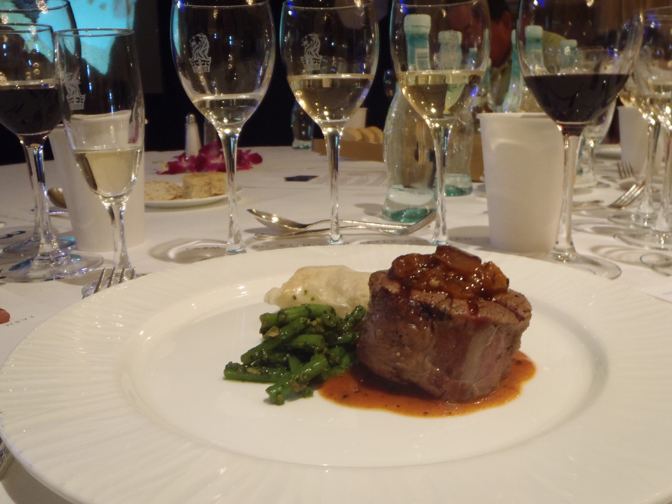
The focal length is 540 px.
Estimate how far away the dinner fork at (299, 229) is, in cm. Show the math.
Opposite edges: (255, 218), (434, 221)
Real size across the view ~ 18.6 cm
Size in pixels = sqrt((434 - 255)**2 + (221 - 218)**2) = 179 px
Distance = focal length * real size / size in pixels = 540 * 18.6 / 179 = 56.1 cm
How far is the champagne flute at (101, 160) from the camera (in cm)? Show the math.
Opposite edges: (95, 28), (123, 282)
Real size across the view ~ 18.8 cm
Size in pixels = sqrt((123 - 95)**2 + (282 - 28)**2) = 256 px
Distance = focal length * real size / size in pixels = 540 * 18.8 / 256 = 39.7 cm
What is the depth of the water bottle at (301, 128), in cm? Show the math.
Opposite edges: (296, 101), (296, 149)
Real size across the view ~ 15.4 cm
Size in pixels = 149 - 101 = 48 px
Distance = focal length * real size / size in pixels = 540 * 15.4 / 48 = 173.2 cm
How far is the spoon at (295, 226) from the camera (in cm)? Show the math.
Opposite edges: (247, 210), (409, 226)
Real size across the view ~ 17.5 cm
Size in pixels = sqrt((409 - 247)**2 + (226 - 210)**2) = 163 px
Distance = focal length * real size / size in pixels = 540 * 17.5 / 163 = 58.0 cm
